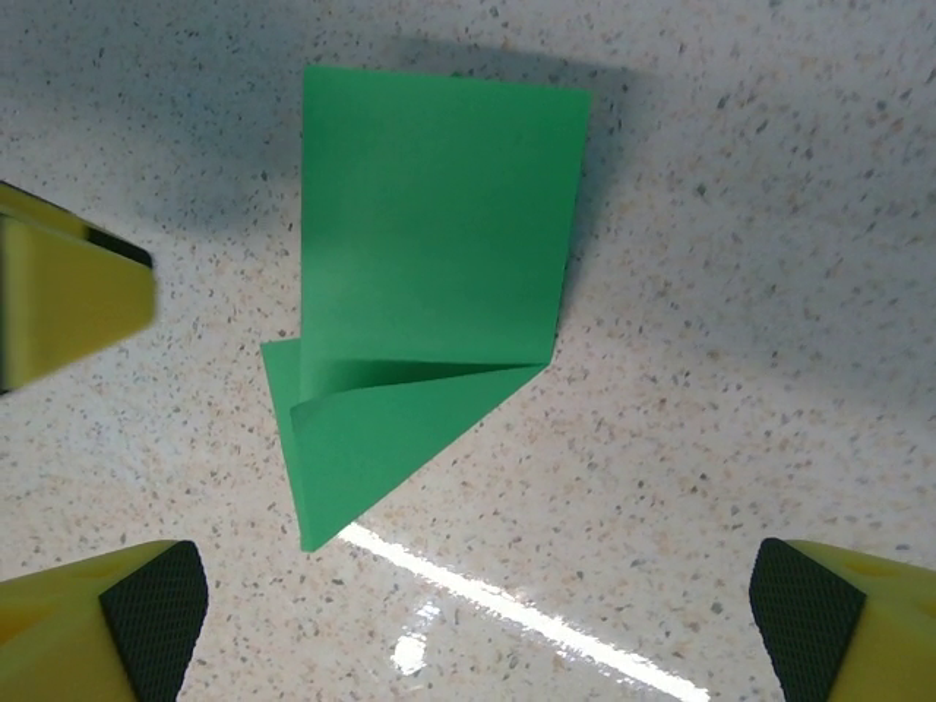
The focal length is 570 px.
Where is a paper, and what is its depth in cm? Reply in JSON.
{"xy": [440, 182], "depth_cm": 19.4}
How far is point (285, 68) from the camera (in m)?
0.26
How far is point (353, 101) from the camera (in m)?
0.19
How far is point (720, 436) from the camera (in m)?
0.20
